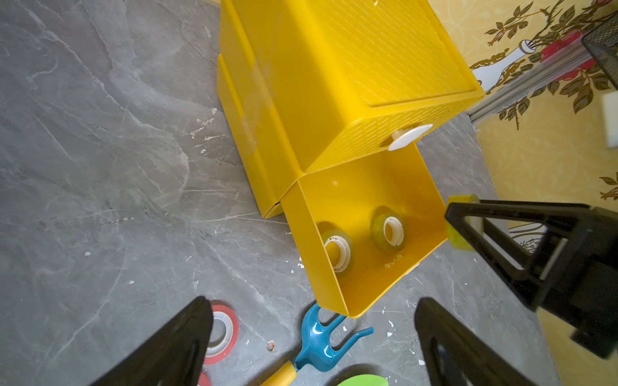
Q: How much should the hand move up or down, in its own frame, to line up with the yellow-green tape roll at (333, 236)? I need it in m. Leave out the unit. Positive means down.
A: 0.069
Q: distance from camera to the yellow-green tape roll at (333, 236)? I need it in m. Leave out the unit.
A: 0.245
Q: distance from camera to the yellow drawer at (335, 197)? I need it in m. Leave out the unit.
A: 0.278
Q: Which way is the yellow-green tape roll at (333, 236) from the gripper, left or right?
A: right
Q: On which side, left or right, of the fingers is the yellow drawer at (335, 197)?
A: right
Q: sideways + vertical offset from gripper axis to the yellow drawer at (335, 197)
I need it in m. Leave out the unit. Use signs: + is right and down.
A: (0.033, 0.049)
